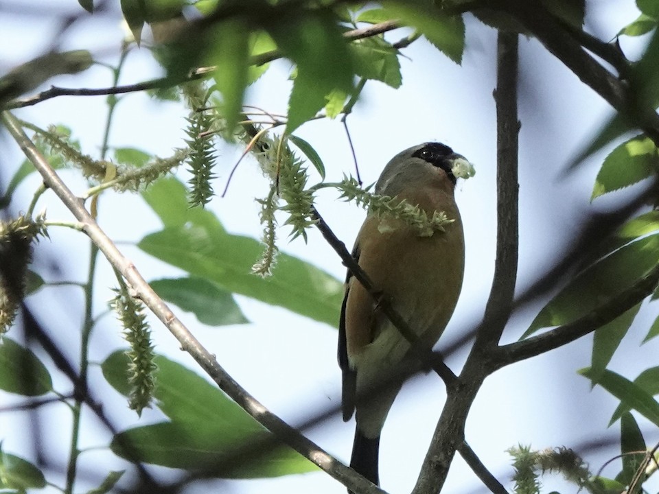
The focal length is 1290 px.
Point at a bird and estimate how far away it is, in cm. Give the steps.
Location: (402, 285)
Edge pixels: (350, 493), (436, 143)
Span in the image = √((436 − 350)² + (493 − 143)²) = 360 px
True span ≈ 14.5 cm
Distance from the camera = focal length × true span ÷ span in the image = 1290 × 14.5 ÷ 360 = 52.0 cm
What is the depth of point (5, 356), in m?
0.347
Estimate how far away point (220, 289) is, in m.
0.388
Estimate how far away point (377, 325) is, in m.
0.531
